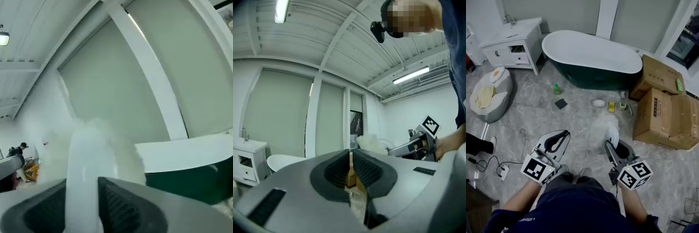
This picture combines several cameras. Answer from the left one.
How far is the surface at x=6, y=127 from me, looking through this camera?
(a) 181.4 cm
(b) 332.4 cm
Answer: (b) 332.4 cm
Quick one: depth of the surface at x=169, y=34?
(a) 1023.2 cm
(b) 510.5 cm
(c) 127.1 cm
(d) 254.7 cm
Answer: (c) 127.1 cm
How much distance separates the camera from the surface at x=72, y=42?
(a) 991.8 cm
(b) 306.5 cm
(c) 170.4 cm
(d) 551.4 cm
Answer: (c) 170.4 cm
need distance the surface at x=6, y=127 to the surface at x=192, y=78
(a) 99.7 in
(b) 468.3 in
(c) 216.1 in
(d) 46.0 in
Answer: (c) 216.1 in
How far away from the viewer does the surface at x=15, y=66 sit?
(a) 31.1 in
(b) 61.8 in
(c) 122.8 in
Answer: (b) 61.8 in
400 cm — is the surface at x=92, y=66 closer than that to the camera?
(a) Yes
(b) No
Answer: (a) Yes
